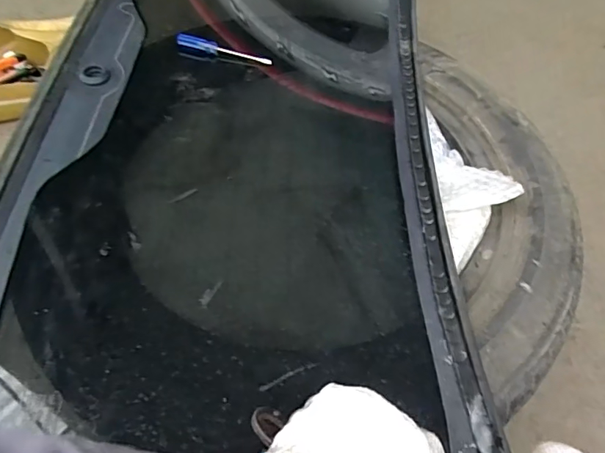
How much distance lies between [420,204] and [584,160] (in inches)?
20.26

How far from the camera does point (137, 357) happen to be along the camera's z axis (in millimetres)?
385

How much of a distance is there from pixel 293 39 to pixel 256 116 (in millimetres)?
156

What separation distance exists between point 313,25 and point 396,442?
574 mm

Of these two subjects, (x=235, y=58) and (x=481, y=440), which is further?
(x=235, y=58)

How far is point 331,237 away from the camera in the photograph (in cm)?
46.7

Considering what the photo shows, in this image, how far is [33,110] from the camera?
528 mm

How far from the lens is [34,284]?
41.6 centimetres

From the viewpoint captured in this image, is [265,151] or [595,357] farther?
[595,357]

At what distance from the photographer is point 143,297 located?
416 millimetres

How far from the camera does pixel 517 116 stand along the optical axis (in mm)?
564

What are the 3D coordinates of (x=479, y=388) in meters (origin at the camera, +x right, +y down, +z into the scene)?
(0.138, 0.126, 0.370)

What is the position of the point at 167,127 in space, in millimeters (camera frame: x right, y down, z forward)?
(-155, -113, 544)

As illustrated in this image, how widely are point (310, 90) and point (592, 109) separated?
0.625 meters

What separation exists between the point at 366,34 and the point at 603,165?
496 millimetres

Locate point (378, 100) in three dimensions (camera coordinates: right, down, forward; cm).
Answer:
(9.4, -15.7, 59.1)

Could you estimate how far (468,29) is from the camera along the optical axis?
40.72 inches

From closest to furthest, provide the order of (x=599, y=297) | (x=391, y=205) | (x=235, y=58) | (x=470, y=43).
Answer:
1. (x=391, y=205)
2. (x=235, y=58)
3. (x=599, y=297)
4. (x=470, y=43)

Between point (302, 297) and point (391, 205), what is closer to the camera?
point (302, 297)

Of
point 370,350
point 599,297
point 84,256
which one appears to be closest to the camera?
point 370,350

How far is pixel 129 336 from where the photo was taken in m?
0.397

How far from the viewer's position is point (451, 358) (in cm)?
38.7

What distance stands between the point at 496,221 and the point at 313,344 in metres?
0.242
